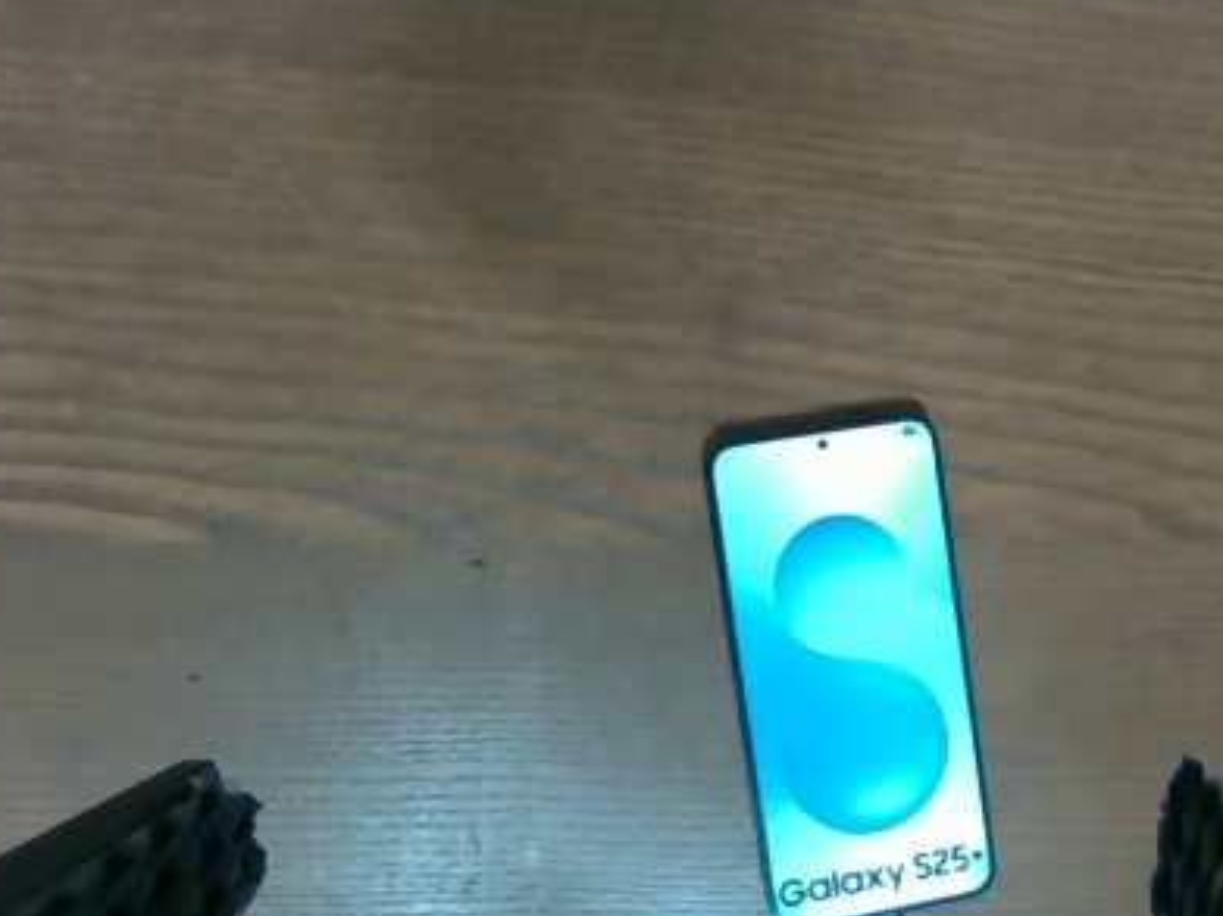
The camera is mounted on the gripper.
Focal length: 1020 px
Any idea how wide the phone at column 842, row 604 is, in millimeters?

To fit around the phone at column 842, row 604, the fingers should spread 74 mm.

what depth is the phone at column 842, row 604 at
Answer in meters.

The range from the camera to the phone at column 842, row 604 is 0.319 m.

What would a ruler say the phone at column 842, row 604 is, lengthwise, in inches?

From one end to the other, the phone at column 842, row 604 is roughly 6.3 in.

